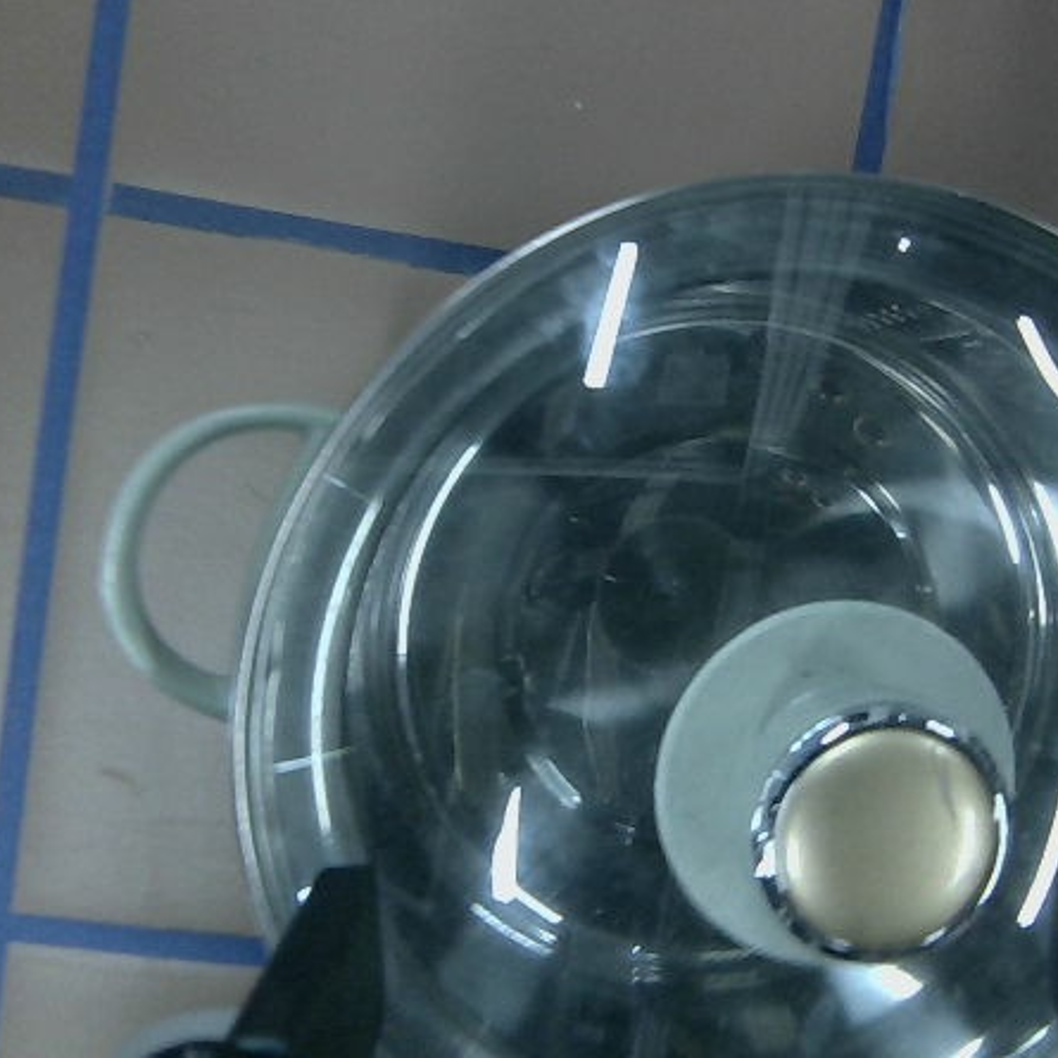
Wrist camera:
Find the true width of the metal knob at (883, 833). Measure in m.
about 0.040 metres
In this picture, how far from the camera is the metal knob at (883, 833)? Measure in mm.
about 185 millimetres
